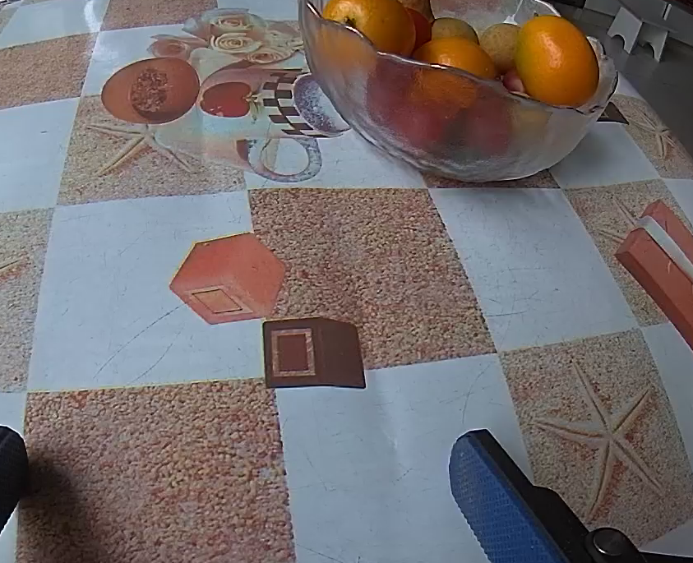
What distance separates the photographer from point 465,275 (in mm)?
154

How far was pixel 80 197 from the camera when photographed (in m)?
0.15

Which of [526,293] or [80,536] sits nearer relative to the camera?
[80,536]

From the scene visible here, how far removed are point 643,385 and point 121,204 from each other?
17.8 cm

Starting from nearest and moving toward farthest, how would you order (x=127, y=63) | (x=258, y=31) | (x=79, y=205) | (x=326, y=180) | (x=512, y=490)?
(x=512, y=490) → (x=79, y=205) → (x=326, y=180) → (x=127, y=63) → (x=258, y=31)

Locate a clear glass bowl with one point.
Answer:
[458, 145]

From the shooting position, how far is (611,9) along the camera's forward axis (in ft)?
6.06

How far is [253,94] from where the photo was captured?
19.4 centimetres

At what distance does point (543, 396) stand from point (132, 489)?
11.0cm

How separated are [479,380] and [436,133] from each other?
0.245 ft

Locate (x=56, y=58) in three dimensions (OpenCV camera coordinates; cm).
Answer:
(-13.4, -11.0, 19.7)

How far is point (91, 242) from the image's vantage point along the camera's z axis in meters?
0.14

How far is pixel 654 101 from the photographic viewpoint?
156.8cm

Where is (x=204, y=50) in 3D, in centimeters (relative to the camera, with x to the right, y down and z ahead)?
(-6.2, -10.8, 21.2)

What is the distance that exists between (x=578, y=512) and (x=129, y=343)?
0.13 m

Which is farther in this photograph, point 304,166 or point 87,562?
point 304,166

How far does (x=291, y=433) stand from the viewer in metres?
0.12

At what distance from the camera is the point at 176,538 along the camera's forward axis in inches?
3.74
